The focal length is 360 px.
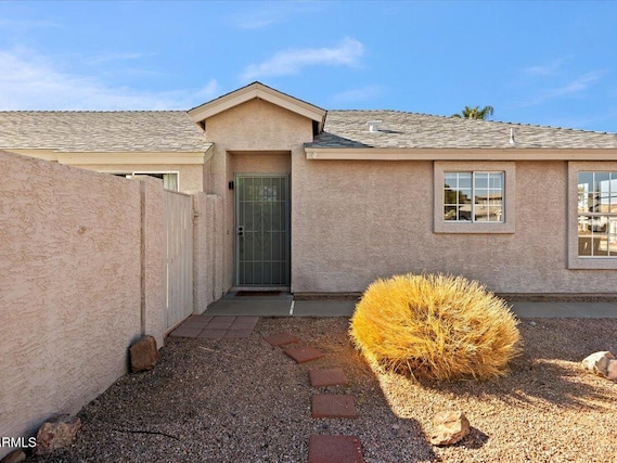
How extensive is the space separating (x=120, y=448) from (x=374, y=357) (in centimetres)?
298

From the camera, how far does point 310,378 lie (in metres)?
4.29

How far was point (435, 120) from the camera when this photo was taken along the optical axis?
37.7 feet

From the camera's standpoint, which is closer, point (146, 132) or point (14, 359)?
point (14, 359)

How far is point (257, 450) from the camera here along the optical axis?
9.63 ft

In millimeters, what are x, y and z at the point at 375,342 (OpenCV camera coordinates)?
(871, 1432, 4619)

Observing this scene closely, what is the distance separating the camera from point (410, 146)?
27.5 feet

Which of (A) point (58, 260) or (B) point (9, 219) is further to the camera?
(A) point (58, 260)

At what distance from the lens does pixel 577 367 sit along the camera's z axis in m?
4.69

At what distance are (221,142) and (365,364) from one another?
253 inches

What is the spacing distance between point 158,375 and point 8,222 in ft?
8.33

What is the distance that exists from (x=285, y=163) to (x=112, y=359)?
22.0 ft

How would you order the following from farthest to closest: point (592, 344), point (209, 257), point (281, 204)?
point (281, 204)
point (209, 257)
point (592, 344)

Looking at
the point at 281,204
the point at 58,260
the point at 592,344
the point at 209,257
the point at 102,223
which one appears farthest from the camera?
the point at 281,204

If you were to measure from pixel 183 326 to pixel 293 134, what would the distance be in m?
5.13

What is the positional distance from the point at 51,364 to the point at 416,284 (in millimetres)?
4193

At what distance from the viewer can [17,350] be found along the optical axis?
2680 mm

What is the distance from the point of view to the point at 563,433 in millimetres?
3202

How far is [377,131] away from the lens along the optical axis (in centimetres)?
1003

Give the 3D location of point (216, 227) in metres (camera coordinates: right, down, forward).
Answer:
(-2.13, -0.10, 8.21)

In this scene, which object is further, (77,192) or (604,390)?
(604,390)

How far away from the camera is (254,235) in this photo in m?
9.73

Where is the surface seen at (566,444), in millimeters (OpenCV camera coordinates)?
(2185, 1799, 3037)
